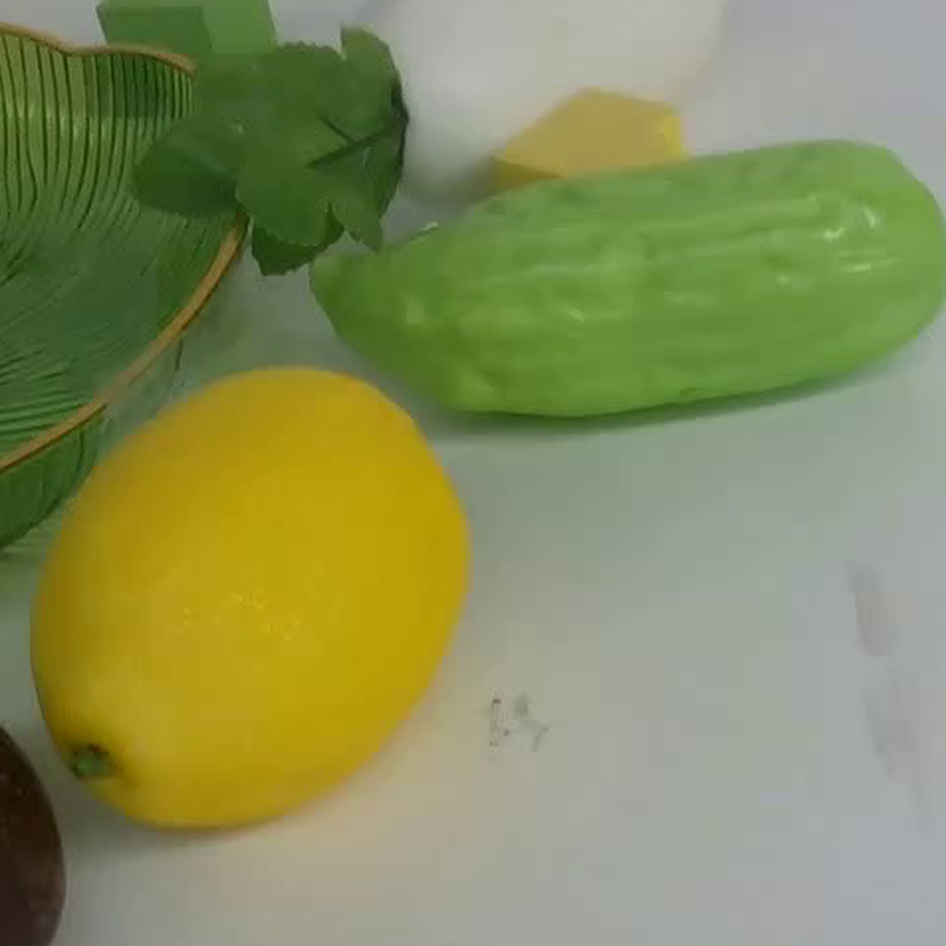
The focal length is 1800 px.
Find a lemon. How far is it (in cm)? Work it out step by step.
Location: (246, 605)
Endpoints: (75, 771), (417, 429)
Span in pixels = √((417 − 75)² + (771 − 429)²) = 484 px
Actual span ≈ 8.0 cm
Distance from the camera = focal length × actual span ÷ span in pixels = 1800 × 8.0 ÷ 484 = 29.8 cm
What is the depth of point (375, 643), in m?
0.28
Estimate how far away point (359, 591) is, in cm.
28.0
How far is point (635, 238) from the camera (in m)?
0.33
